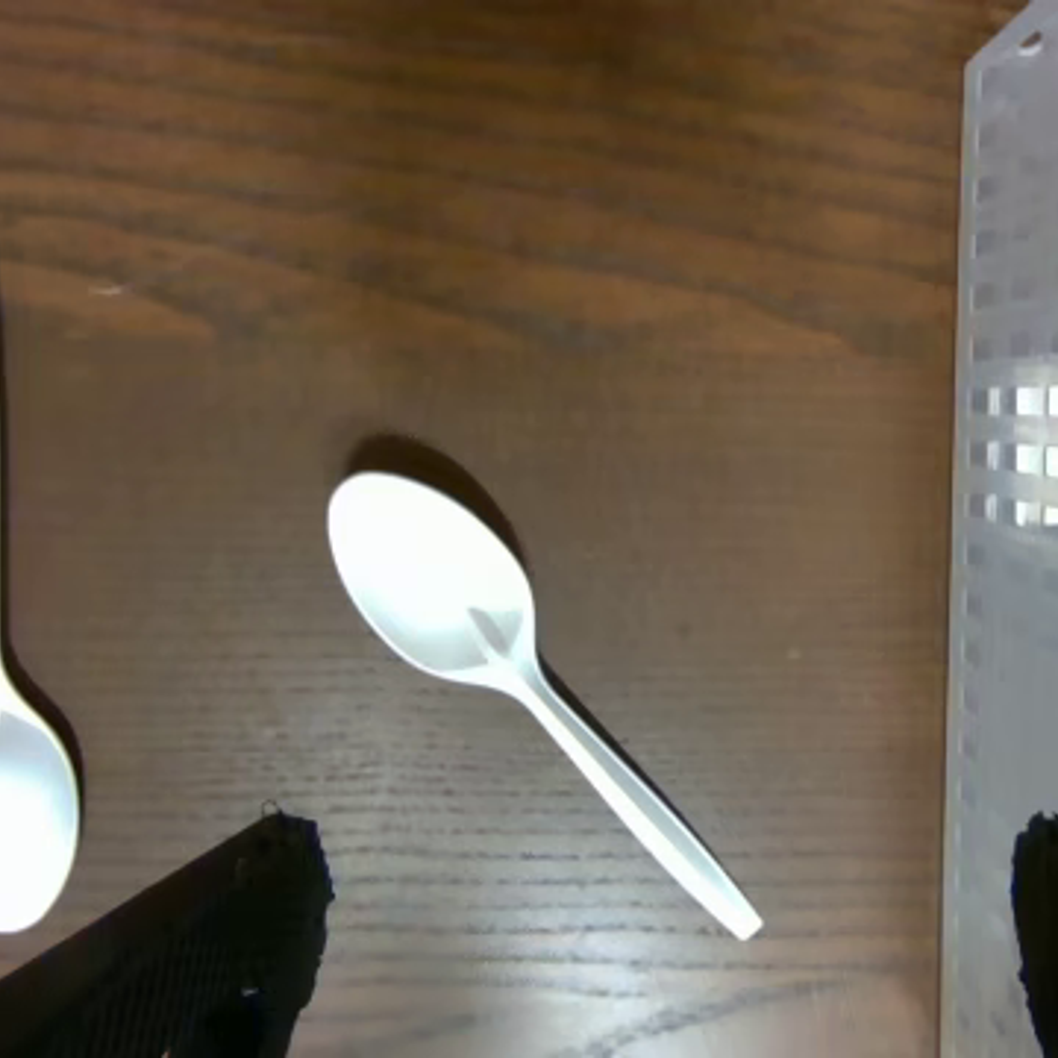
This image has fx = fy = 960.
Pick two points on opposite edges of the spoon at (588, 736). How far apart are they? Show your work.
Real span ≈ 15.4 cm
Opposite edges: (340, 489), (733, 881)
Span in pixels = √((733 − 340)² + (881 − 489)²) = 555 px
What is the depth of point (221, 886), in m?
0.079
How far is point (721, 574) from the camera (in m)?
0.261
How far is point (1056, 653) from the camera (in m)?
0.221
